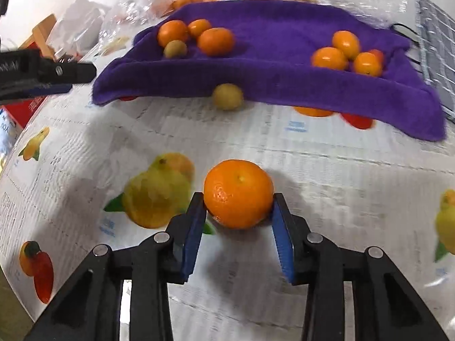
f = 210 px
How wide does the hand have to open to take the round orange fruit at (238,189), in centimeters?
3.6
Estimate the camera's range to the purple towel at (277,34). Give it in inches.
10.0
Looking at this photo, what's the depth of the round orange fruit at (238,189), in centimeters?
10.0
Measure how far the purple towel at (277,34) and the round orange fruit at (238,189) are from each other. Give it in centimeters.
23.8
